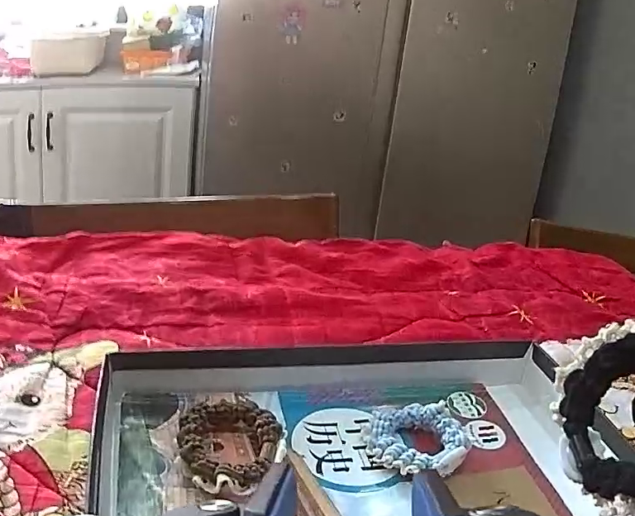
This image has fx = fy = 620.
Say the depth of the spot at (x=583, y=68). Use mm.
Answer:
1525 mm from the camera.
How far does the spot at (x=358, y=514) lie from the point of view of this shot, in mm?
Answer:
The spot at (x=358, y=514) sits about 318 mm away.
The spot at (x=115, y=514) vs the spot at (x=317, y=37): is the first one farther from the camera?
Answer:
no
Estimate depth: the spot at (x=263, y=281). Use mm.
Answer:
581 mm.
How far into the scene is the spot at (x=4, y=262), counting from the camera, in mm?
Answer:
The depth is 530 mm.
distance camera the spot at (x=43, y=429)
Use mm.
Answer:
Maybe 354 mm.
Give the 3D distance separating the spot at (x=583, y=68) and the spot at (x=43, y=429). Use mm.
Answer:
Just about 1606 mm.
